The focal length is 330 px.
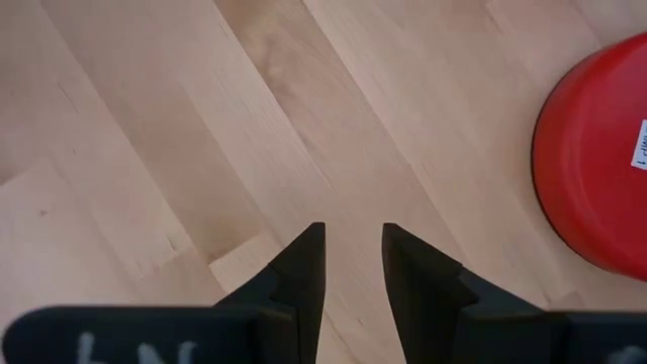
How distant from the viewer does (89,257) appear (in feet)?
0.672

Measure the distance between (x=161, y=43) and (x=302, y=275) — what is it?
199mm

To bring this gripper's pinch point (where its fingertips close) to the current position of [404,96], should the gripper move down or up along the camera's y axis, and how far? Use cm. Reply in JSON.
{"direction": "up", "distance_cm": 7.2}

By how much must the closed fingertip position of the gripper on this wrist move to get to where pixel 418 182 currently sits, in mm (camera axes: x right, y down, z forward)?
(47, -19, 91)

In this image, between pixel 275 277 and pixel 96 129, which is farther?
pixel 96 129

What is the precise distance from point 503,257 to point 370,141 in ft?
0.360

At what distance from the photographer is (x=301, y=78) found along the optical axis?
201 millimetres

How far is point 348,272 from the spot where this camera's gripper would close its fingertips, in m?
0.099

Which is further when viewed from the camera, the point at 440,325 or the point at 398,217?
the point at 398,217

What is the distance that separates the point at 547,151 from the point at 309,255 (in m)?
0.179

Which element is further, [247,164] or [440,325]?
[247,164]

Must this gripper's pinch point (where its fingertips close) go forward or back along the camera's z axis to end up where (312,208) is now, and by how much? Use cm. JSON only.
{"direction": "forward", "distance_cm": 9.2}

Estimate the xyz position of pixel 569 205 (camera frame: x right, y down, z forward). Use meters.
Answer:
(0.140, 0.013, 0.185)

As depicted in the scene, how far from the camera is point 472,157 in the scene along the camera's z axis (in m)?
0.199

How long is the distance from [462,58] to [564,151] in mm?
79

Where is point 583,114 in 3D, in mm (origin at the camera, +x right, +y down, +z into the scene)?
(144, -38, 180)

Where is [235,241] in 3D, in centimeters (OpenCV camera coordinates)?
(-5.6, 3.6, 20.3)

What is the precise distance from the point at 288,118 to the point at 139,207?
0.359ft

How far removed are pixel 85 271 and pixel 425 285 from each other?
223 mm

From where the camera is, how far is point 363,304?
0.201 meters

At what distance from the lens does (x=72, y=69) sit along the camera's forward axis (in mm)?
204

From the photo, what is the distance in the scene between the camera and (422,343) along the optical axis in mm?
70

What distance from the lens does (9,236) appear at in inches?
8.10

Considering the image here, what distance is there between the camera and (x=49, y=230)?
205mm

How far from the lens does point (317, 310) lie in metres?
0.079
